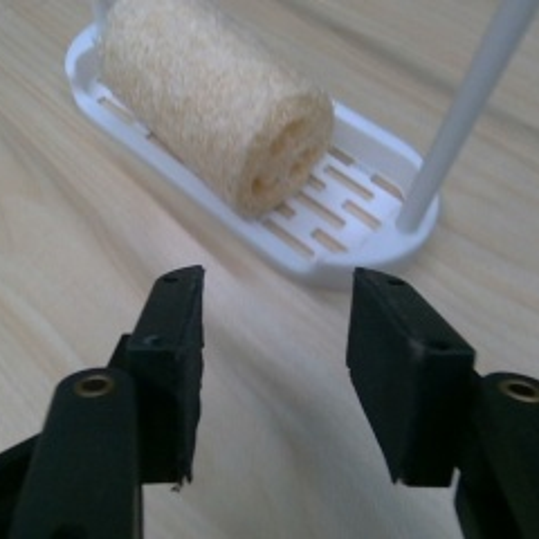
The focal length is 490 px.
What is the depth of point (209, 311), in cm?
16.1
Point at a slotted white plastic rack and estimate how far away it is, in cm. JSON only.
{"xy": [360, 218], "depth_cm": 17.8}
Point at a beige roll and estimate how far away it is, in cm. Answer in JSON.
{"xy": [236, 115], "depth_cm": 14.8}
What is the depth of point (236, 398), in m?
0.147
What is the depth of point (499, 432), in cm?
5.9
